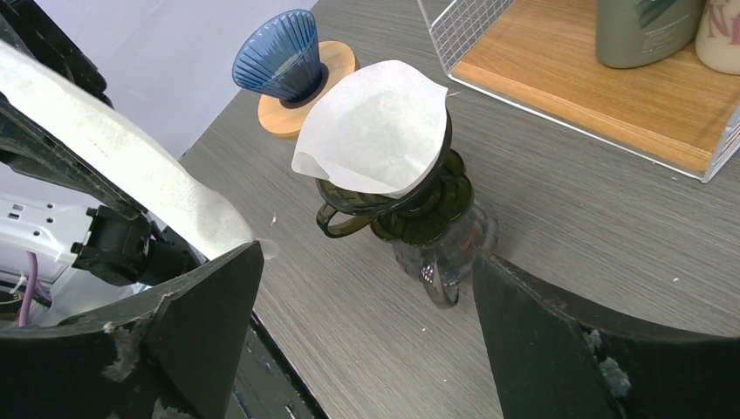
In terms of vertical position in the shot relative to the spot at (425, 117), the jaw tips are further down.
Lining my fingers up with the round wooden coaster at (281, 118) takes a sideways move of 8.9 centimetres to the left.
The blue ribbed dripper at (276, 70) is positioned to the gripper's left.
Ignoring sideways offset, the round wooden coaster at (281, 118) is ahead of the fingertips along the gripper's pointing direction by 23.0 centimetres.
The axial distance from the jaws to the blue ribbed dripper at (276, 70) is 25.4 centimetres.
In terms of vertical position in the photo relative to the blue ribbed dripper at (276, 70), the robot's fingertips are further down.
